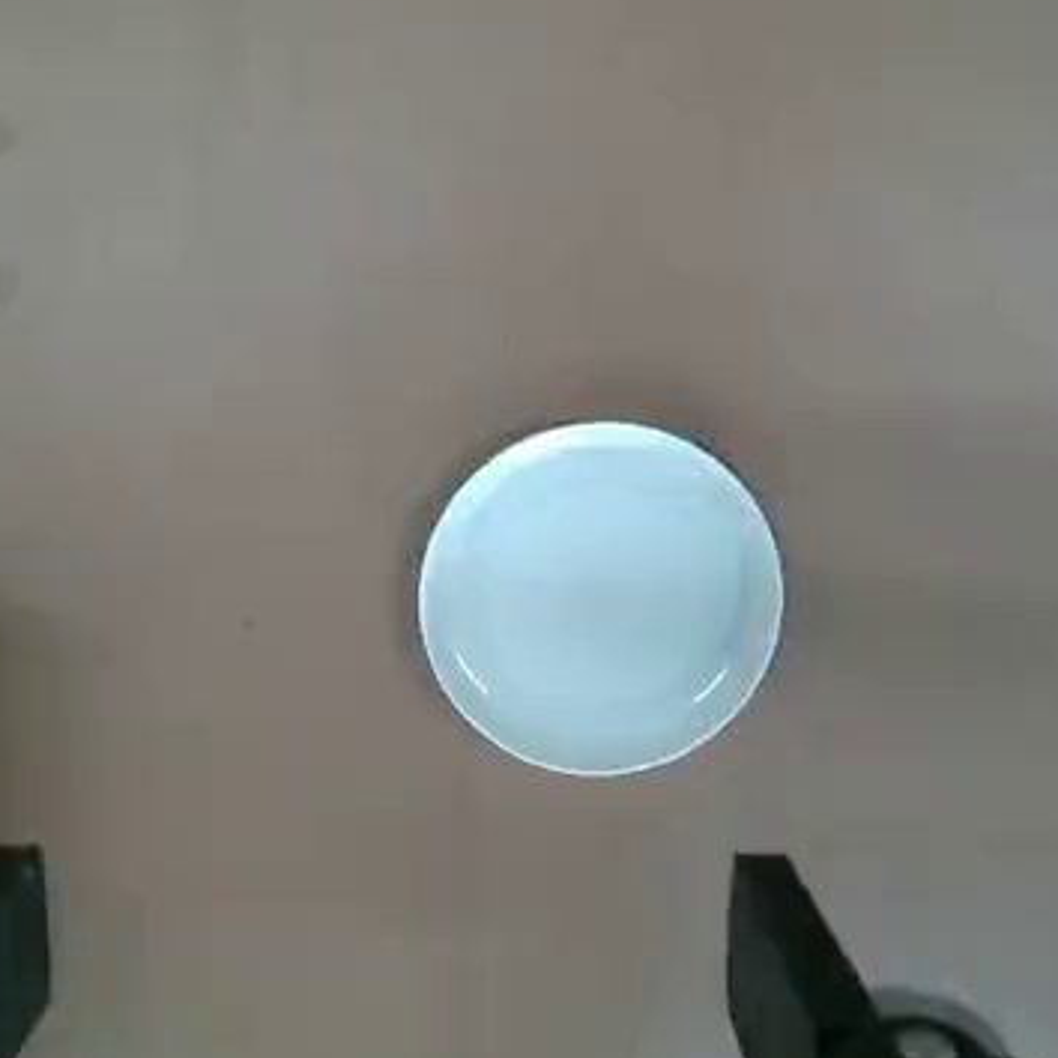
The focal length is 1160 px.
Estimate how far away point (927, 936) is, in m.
0.641
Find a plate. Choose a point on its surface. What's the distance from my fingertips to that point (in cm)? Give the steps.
Where the fingertips would meet: pixel (394, 871), depth ≈ 15.6 cm
Plate: pixel (602, 581), depth ≈ 59.8 cm
Forward = object depth − fingertip depth = 59.8 − 15.6 = 44.2 cm
Right of the fingertips ≈ 8.3 cm
Down from the fingertips ≈ -0.6 cm
Distance = √(forward² + right² + down²) = √(44.2² + 8.3² + (-0.6)²) = 45.0 cm
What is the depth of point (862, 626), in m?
0.613
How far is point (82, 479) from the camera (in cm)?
60.1
